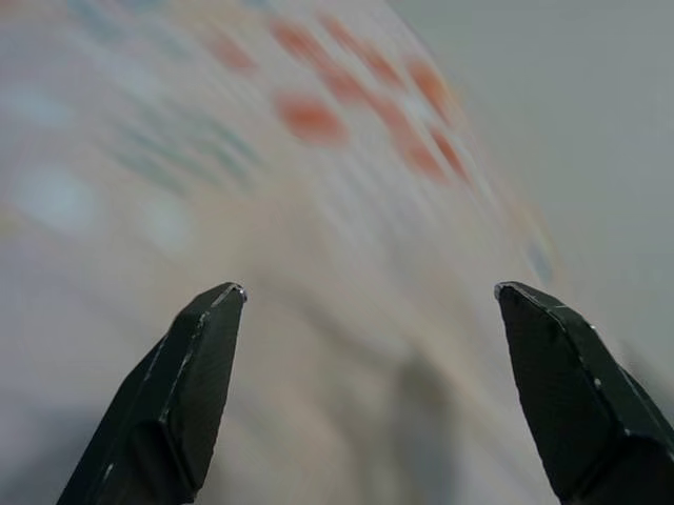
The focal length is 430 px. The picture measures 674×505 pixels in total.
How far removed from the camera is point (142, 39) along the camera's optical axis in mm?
223

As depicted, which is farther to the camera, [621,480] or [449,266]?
[449,266]

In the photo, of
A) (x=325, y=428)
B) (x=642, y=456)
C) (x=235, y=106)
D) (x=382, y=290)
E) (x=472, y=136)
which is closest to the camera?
(x=642, y=456)

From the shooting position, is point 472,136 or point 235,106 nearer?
point 235,106

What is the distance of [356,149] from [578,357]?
14.9 cm

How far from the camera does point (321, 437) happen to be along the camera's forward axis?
0.415 ft

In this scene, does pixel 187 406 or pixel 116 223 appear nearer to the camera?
pixel 187 406

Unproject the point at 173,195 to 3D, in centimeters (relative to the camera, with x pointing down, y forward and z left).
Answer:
(-2.1, 16.5, 6.5)

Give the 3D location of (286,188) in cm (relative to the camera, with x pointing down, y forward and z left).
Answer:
(-2.6, 17.9, 2.3)

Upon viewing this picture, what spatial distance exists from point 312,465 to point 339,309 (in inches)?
1.90

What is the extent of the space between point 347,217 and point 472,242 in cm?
5.4

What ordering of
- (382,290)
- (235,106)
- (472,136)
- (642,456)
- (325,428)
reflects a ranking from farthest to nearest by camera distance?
(472,136) > (235,106) > (382,290) > (325,428) > (642,456)

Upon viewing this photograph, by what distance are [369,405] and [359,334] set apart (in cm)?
2.3

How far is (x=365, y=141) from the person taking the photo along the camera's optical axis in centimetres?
21.2

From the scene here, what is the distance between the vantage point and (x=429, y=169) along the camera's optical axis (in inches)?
8.33

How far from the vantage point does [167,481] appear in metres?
0.073

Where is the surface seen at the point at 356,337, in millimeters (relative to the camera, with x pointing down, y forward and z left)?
(28, 143, -4)

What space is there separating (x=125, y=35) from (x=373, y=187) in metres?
0.155

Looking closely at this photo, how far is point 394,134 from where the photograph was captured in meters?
0.226

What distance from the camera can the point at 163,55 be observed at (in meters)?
0.218

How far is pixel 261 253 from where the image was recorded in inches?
6.19

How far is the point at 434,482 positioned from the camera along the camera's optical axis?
0.404 feet

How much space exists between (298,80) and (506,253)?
0.141 metres
